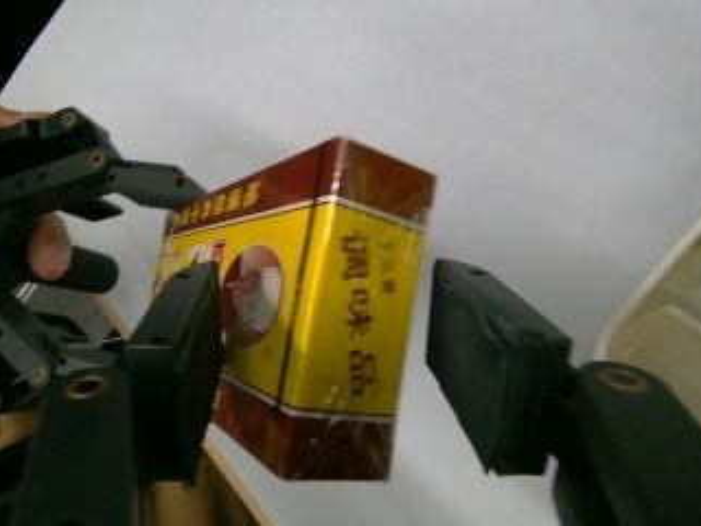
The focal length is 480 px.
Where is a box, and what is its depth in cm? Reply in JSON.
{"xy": [312, 231], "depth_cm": 9.0}
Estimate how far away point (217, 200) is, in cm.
13.8
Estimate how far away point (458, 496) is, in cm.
22.0
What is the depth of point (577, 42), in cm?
24.6
